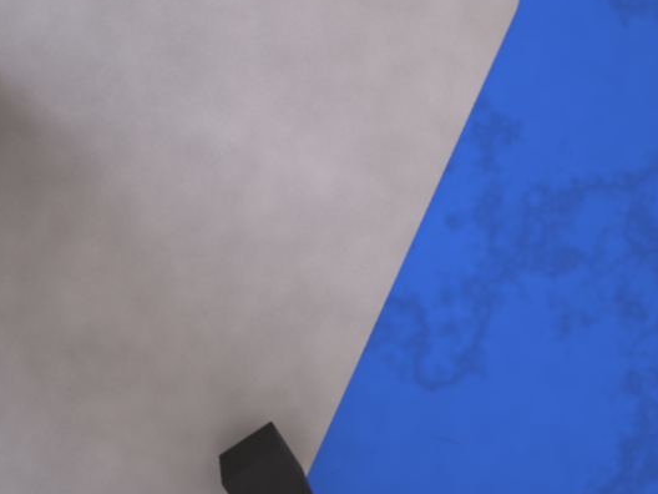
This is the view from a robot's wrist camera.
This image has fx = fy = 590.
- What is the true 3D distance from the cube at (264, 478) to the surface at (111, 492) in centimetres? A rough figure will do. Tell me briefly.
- From the cube at (264, 478) to the surface at (111, 492) it is 6 cm.
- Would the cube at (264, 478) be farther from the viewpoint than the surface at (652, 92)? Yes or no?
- No.
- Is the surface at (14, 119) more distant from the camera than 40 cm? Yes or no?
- No.
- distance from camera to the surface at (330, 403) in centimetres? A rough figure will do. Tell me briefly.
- Measured from the camera, the surface at (330, 403) is 22 cm away.
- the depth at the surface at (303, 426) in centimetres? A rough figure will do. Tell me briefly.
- The camera is separated from the surface at (303, 426) by 22 cm.
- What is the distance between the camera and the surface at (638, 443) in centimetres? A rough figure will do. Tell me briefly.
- Looking through the camera, the surface at (638, 443) is about 25 cm away.
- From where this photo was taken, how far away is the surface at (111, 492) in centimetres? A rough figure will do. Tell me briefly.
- The estimated depth of the surface at (111, 492) from the camera is 21 cm.
